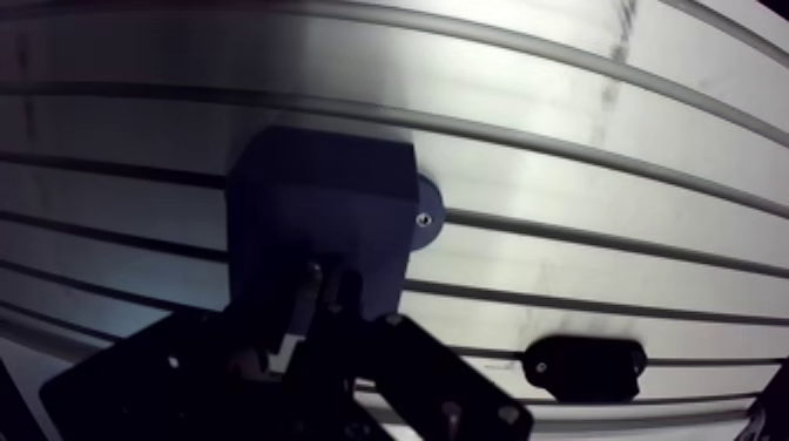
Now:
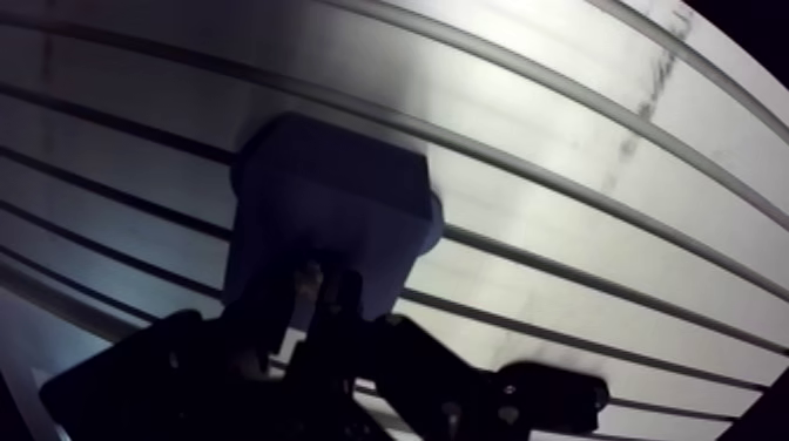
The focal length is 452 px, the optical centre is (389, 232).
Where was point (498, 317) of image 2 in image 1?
[515, 294]
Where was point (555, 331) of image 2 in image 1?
[577, 299]
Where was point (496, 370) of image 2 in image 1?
[523, 349]
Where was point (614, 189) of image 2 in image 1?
[605, 140]
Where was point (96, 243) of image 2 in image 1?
[108, 288]
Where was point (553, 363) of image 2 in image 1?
[581, 332]
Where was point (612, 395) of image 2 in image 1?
[649, 357]
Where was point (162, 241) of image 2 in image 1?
[169, 274]
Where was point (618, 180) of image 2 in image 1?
[606, 130]
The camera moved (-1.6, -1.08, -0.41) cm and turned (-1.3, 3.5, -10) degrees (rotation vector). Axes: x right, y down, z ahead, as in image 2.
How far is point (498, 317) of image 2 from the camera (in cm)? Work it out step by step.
Match in image 1: (515, 294)
Lens distortion: small
Without the rotation = (515, 294) rotated by (1.3, -3.5, 10) degrees = (474, 301)
Disparity in x = 474 - 498 = -24 px
Pixels from centre = 474 - 389 = 85 px
Depth = (focal length * move right - pixels from centre * move ahead) / disparity = (452 * (-1.6) - 85 * (-0.41)) / (-24) = (-723.2 - (-34.85)) / (-24) = -688.35 / (-24) = 28.7 cm
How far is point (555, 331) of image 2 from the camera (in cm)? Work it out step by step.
Match in image 1: (577, 299)
Lens distortion: too large to triangulate
Depth by eye ~ 29.5 cm
